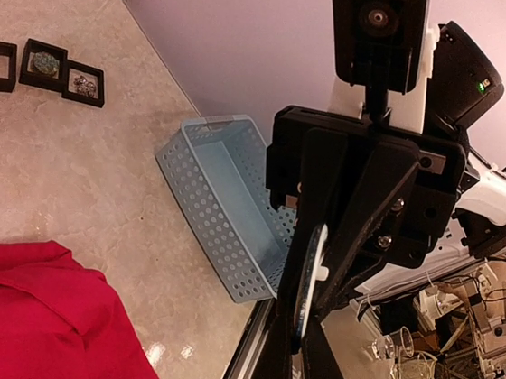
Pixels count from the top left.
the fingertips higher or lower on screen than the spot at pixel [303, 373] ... higher
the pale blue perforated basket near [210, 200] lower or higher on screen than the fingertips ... higher
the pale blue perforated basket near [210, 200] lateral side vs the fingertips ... left
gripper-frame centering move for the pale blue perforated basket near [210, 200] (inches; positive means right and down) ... -4, 5
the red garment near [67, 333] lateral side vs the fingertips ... left
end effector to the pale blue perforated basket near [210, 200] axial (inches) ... 12
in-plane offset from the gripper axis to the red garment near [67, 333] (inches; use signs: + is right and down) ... -7, 5
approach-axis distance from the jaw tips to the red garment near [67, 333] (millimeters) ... 55
